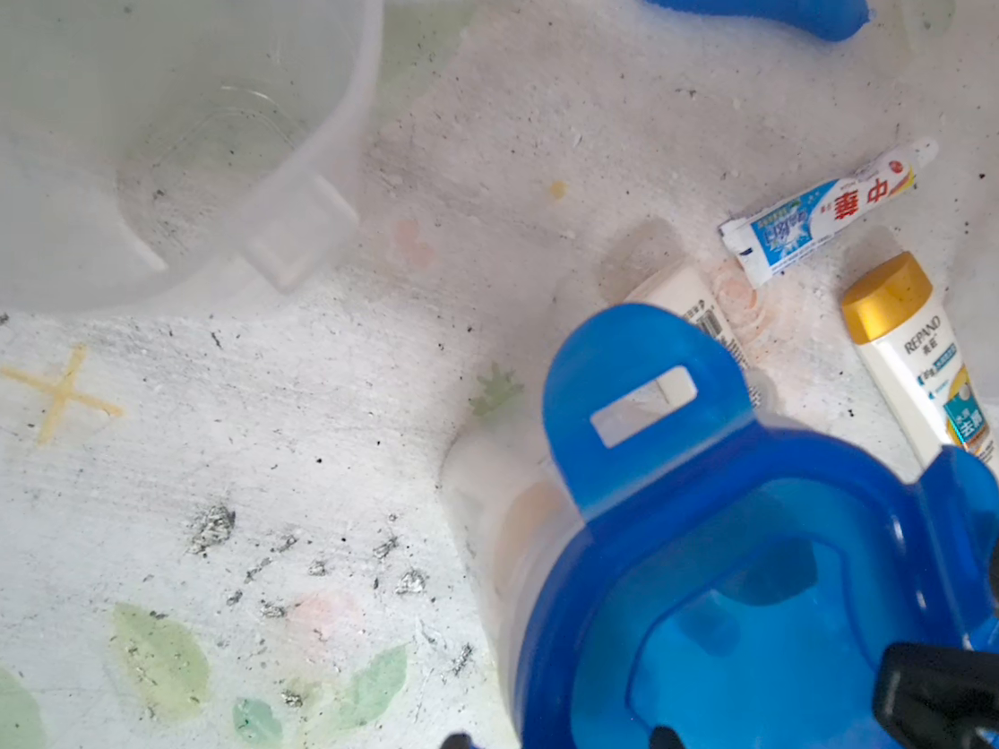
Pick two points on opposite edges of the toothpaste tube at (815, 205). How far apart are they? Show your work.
Actual size ≈ 9.2 cm
Opposite edges: (738, 257), (913, 142)
Apparent size = √((913 - 738)² + (257 - 142)²) = 209 px
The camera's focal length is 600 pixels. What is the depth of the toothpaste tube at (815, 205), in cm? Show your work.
Depth = focal length · actual size / apparent size = 600 · 9.2 / 209 = 26.4 cm
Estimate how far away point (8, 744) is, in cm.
19.0
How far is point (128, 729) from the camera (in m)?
0.20
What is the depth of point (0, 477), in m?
0.18
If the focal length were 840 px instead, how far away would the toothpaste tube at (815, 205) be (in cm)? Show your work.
Depth = focal length · actual size / apparent size = 840 · 9.2 / 209 = 37.0 cm
